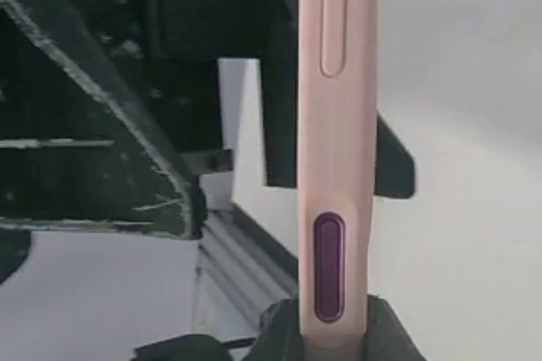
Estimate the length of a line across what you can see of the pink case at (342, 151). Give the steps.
True size ≈ 1.2 cm
Edges: (300, 150), (374, 153)
Size in pixels = sqrt((374 - 300)^2 + (153 - 150)^2) = 74 px
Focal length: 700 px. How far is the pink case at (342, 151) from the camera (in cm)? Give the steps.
Distance = focal length * true size / size in pixels = 700 * 1.2 / 74 = 11.4 cm
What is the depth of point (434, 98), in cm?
43.3
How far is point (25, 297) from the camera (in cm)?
74.5
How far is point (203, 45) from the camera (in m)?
0.256
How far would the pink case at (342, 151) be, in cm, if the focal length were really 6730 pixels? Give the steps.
Distance = focal length * true size / size in pixels = 6730 * 1.2 / 74 = 109.1 cm
